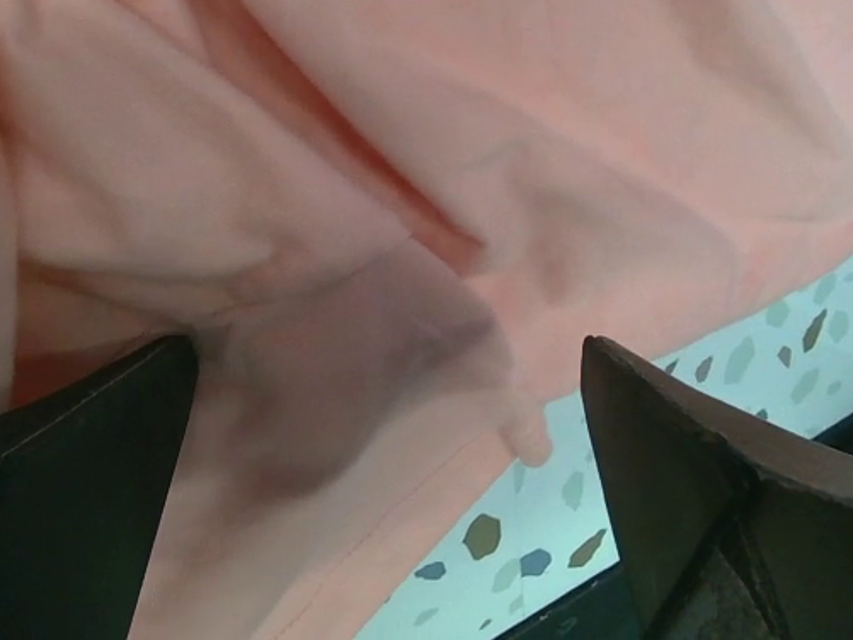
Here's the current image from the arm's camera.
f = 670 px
In gripper-forward terms, how far away is the fabric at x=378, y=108 from the tips?
Options: 4 centimetres | 6 centimetres | 9 centimetres
-> 4 centimetres
Within 2 centimetres, is the end effector aimed at the fabric?
Options: No | Yes
-> No
